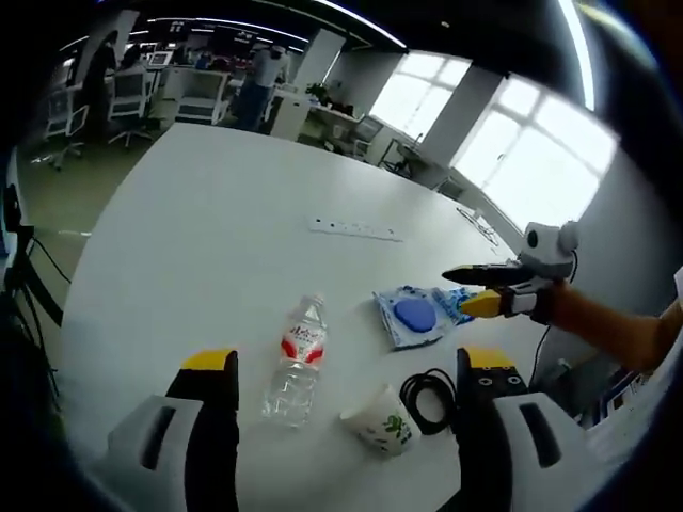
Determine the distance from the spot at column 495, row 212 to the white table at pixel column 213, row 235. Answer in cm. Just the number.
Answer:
267.7
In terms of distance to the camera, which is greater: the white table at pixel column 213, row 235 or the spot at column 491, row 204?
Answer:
spot at column 491, row 204
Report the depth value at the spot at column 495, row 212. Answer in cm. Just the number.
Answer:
214.0
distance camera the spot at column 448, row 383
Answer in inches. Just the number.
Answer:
12.6
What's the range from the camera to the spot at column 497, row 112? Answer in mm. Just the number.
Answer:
1980
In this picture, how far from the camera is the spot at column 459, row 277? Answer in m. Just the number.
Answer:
0.290
